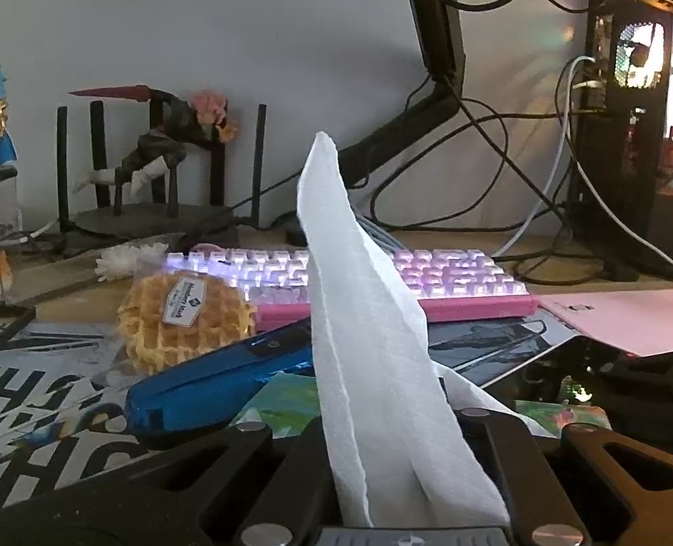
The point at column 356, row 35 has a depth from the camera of 604 millimetres.
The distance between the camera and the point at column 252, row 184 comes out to 629 millimetres.
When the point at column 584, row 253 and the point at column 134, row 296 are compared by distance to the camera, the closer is the point at column 134, row 296.
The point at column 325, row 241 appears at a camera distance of 96 millimetres.
